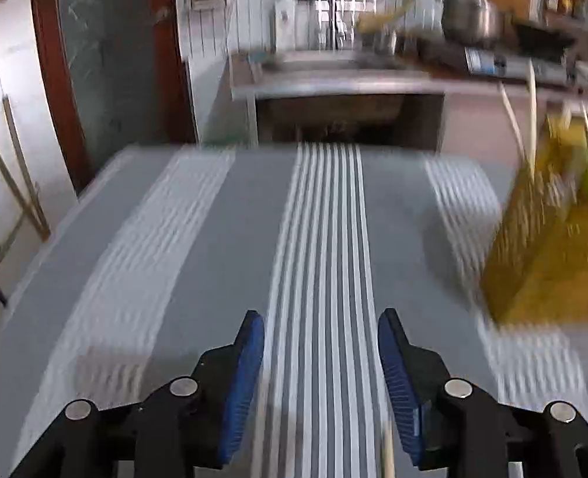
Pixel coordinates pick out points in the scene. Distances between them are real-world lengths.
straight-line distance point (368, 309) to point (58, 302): 11.4 in
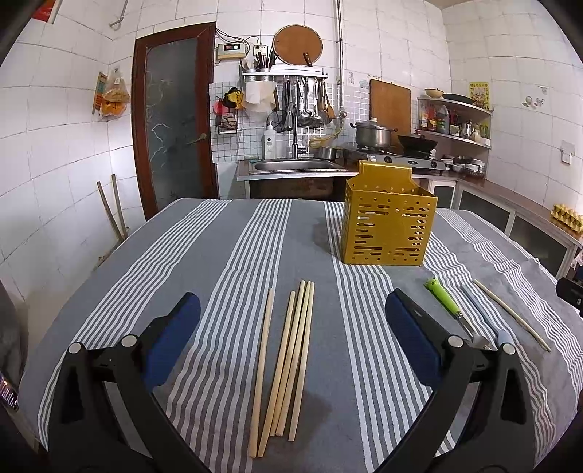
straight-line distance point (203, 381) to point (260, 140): 61.3 in
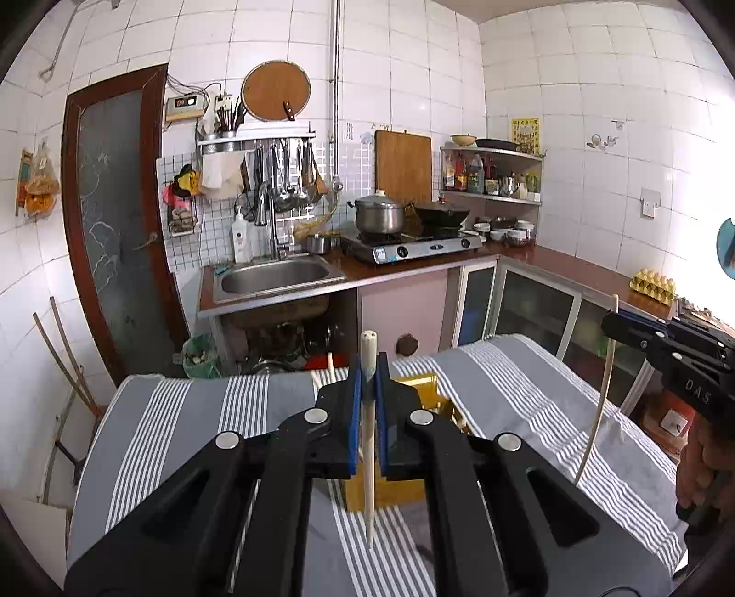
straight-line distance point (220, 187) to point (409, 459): 51.4 in
